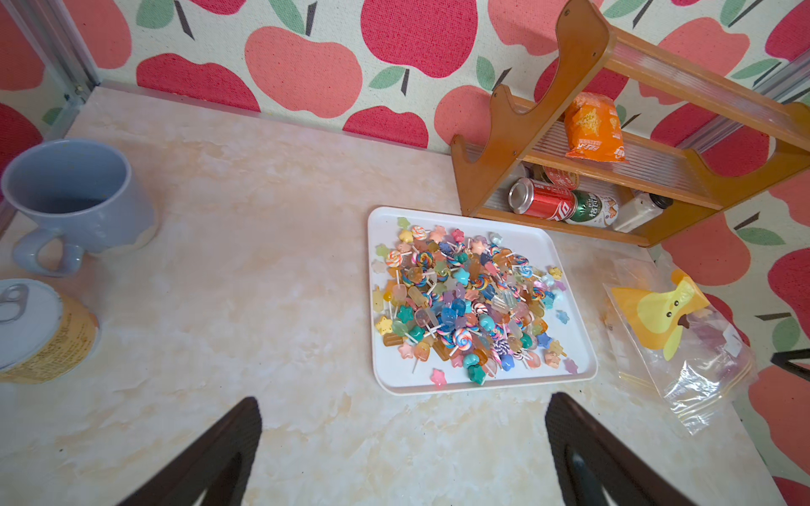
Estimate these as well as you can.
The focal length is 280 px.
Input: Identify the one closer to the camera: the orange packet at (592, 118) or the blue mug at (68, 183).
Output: the blue mug
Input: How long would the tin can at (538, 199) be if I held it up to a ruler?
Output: about 0.12m
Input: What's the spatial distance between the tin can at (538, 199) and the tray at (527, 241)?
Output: about 0.08m
